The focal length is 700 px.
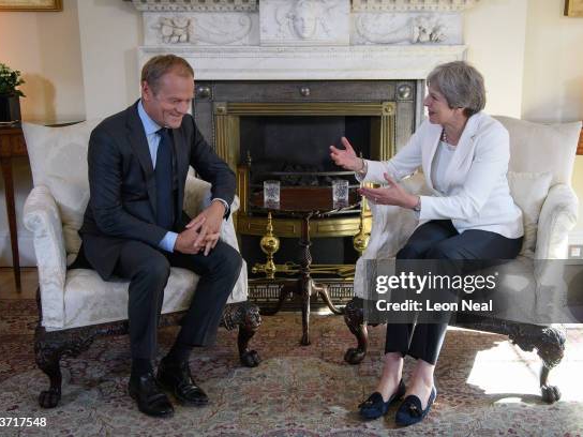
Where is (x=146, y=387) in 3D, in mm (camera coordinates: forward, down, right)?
(2208, 530, -456)

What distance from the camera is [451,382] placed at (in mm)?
2422

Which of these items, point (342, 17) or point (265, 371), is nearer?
point (265, 371)

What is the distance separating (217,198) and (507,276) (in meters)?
1.03

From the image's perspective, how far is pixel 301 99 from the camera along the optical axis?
12.0ft

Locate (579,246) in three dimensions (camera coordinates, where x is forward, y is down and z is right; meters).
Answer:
(3.98, 0.16, 1.65)

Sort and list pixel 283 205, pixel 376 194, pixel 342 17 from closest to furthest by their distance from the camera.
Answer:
1. pixel 376 194
2. pixel 283 205
3. pixel 342 17

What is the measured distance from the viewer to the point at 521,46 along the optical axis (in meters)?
3.52

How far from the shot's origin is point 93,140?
2274 millimetres

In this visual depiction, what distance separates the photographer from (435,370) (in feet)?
8.28

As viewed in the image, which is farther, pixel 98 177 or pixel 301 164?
pixel 301 164

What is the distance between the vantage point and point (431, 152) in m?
2.41

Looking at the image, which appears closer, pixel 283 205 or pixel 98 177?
pixel 98 177

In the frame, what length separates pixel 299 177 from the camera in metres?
3.86

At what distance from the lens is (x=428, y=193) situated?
2.68 m

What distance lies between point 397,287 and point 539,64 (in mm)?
2024

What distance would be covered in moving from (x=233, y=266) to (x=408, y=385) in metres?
0.70

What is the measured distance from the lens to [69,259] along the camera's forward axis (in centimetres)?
250

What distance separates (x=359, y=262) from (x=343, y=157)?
38 centimetres

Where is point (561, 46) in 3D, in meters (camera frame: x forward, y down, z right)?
(3.75, -0.93, 1.45)

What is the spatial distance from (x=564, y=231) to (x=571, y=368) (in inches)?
22.4

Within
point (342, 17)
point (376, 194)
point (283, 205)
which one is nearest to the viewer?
point (376, 194)

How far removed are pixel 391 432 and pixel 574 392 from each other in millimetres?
709
